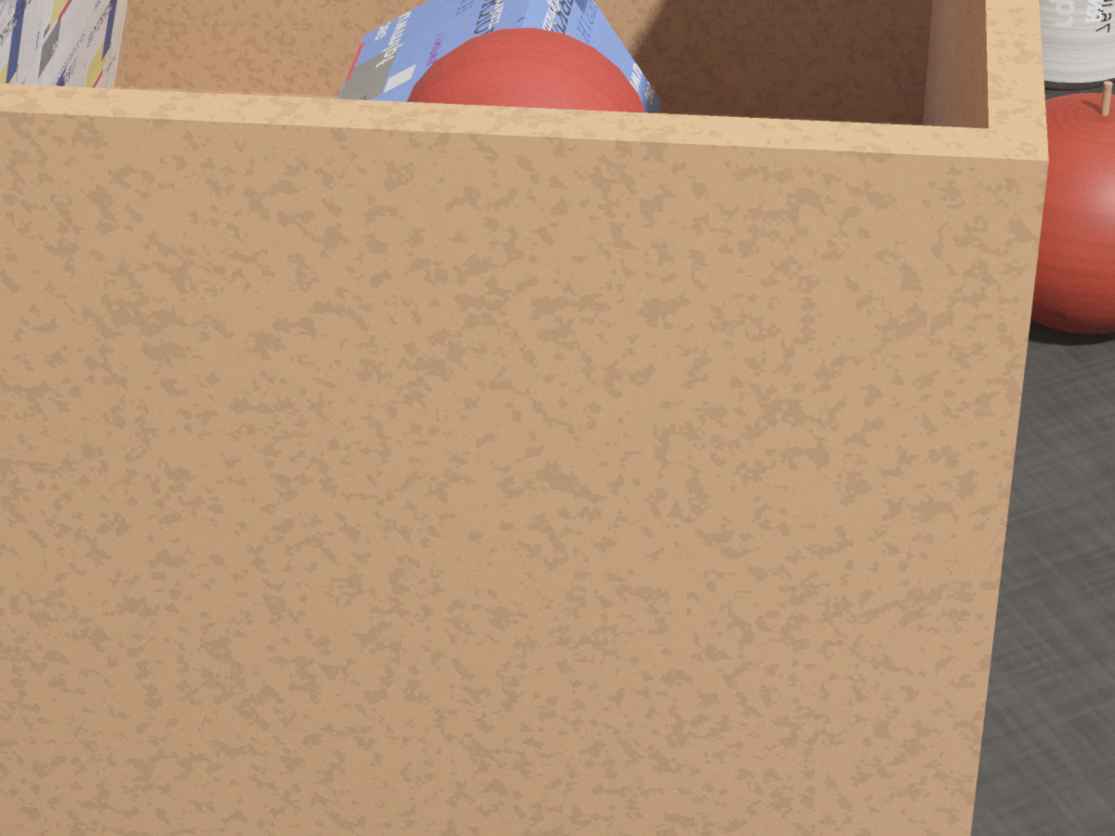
What is the Euclidean distance between the point at x=792, y=668 and the point at x=424, y=96? [cm]
Straight line: 17.8 centimeters.
Estimate the camera's range to the point at x=424, y=96. [cm]
Looks like 57.7 centimeters.
Judging from the image, how far is the point at x=478, y=481 from the point at x=169, y=749? [cm]
Best guess: 10.6 centimeters.
